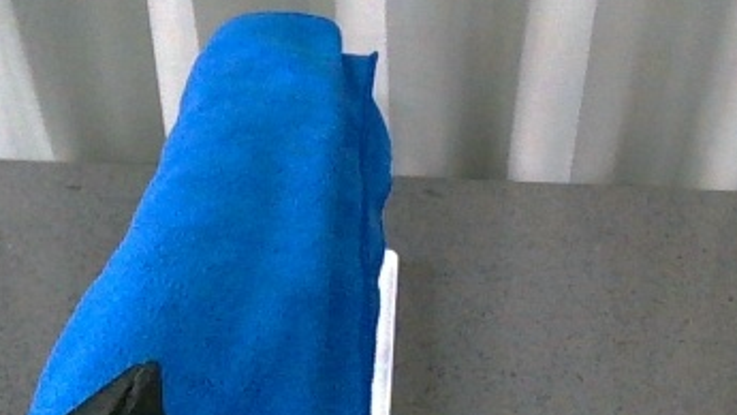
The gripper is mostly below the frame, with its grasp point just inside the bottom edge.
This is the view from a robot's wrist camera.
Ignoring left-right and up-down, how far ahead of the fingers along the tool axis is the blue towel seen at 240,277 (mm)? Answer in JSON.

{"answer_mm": 201}

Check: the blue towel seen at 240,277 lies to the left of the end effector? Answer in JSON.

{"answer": true}

